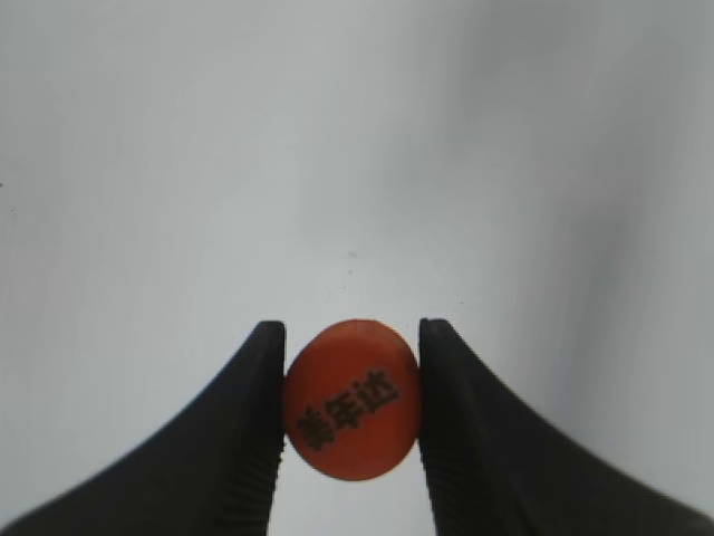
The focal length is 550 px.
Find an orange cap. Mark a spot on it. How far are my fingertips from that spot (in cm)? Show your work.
Where the fingertips would meet: at (354, 363), depth ≈ 12.1 cm
Orange cap: at (353, 391), depth ≈ 10.4 cm
Forward = object depth − fingertip depth = 10.4 − 12.1 = -1.7 cm
Right of the fingertips ≈ 0.0 cm
Down from the fingertips ≈ 0.2 cm
Total distance = √(forward² + right² + down²) = √((-1.7)² + 0.0² + 0.2²) = 1.7 cm
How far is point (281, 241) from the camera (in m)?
0.27
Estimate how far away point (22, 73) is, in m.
0.28
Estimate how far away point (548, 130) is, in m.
0.24
